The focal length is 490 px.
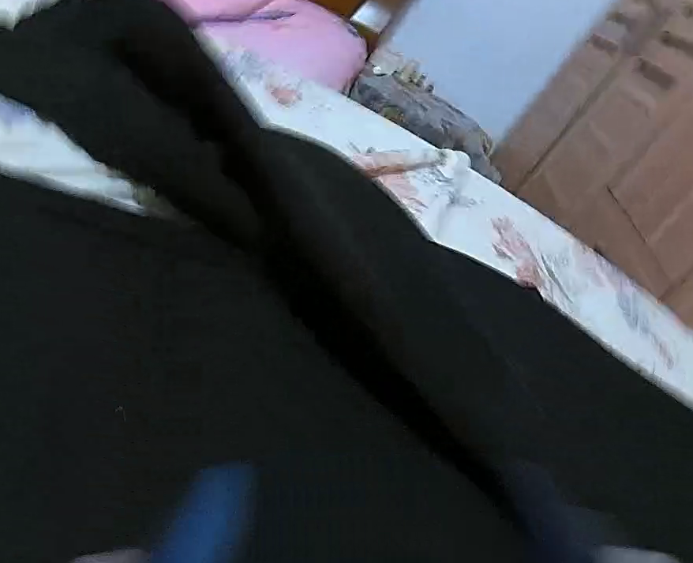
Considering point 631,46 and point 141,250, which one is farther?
point 631,46

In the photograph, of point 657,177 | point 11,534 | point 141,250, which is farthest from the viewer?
point 657,177

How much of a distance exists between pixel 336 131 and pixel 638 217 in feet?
2.501

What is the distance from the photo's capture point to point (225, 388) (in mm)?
181

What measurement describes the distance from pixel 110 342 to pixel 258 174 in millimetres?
108

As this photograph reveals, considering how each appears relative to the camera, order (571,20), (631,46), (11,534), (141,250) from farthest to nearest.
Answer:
(571,20), (631,46), (141,250), (11,534)

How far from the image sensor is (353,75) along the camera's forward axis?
123.9 centimetres

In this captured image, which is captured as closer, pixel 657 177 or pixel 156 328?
pixel 156 328

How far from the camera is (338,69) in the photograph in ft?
3.547

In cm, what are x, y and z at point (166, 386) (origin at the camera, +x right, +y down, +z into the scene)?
(-6.7, 3.7, 17.0)

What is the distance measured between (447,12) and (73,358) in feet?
5.670

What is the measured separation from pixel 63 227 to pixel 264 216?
9.8 centimetres

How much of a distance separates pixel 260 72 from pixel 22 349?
36.9cm

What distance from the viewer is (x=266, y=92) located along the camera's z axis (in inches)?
16.01

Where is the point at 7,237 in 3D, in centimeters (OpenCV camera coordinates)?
(-14.9, -2.5, 17.8)

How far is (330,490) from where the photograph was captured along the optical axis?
166 mm

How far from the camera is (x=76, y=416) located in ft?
0.471

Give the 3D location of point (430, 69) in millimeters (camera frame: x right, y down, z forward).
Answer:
(291, -777, 1647)

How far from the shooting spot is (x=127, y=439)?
14.8 cm

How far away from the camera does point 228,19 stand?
90.1cm

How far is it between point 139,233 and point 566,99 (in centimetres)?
153.7

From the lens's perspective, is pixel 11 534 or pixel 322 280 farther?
pixel 322 280

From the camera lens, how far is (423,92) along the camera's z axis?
5.230 feet
